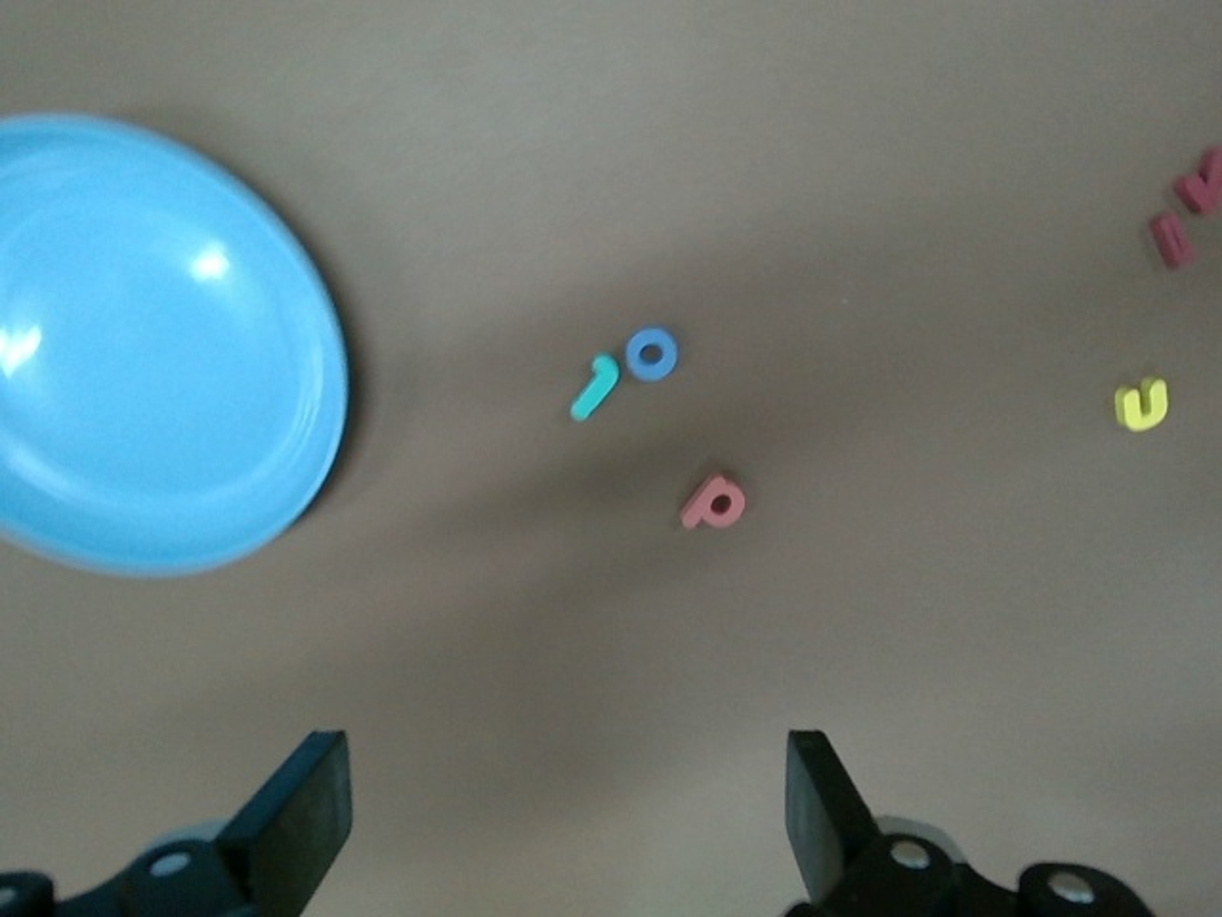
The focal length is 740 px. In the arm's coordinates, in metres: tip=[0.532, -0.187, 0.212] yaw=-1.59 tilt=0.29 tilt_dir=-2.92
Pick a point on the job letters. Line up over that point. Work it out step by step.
Job letters: pixel (652, 371)
Where the gripper would land: (562, 432)
Gap right in the image ≈ 0.044 m
Gap up in the image ≈ 0.031 m
Image right, in the arm's axes = (cos(yaw), sin(yaw)) = (cos(-1.59), sin(-1.59)) = (-0.019, -1.000)
Image up, in the arm's axes = (-sin(yaw), cos(yaw)) = (1.000, -0.019)
Move = gap right · image right + gap up · image up = 0.044 · (-0.019, -1.000) + 0.031 · (1.000, -0.019) = (0.030, -0.045) m
Target = tip + move = (0.532, -0.187) + (0.030, -0.045) = (0.562, -0.232) m
Length of the move = √(0.030² + (-0.045)²) = 0.054 m
Already lined up (within 0.02 m)? 0.054 ≥ 0.02, so no
